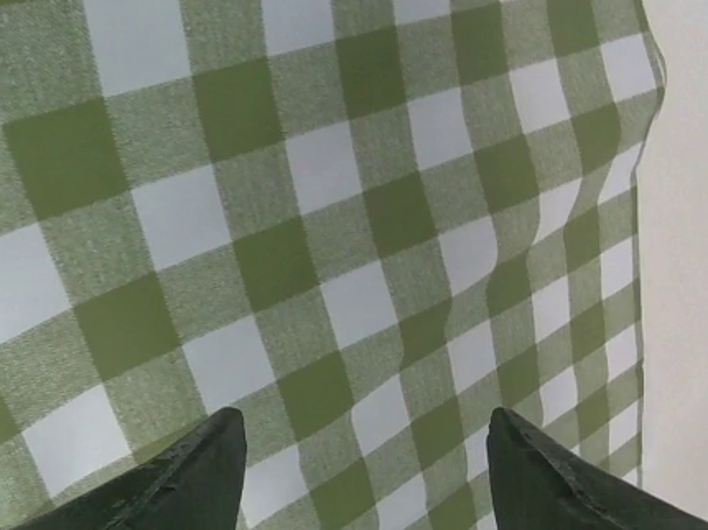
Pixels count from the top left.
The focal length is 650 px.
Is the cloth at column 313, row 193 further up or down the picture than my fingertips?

In the picture, the cloth at column 313, row 193 appears further up.

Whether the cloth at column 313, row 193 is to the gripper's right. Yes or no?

no

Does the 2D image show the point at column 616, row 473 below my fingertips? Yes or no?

Yes.

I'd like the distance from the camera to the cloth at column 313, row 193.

Estimated at 20.6 cm.

